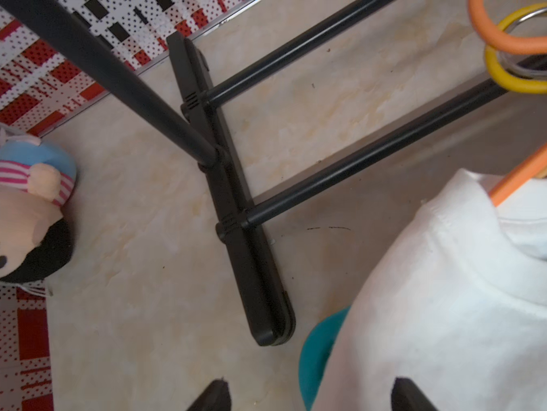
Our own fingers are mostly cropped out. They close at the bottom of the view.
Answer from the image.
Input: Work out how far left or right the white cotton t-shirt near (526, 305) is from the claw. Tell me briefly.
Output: It's 0.099 meters right.
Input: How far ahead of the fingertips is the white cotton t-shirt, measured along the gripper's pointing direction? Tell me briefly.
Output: 0.036 meters forward.
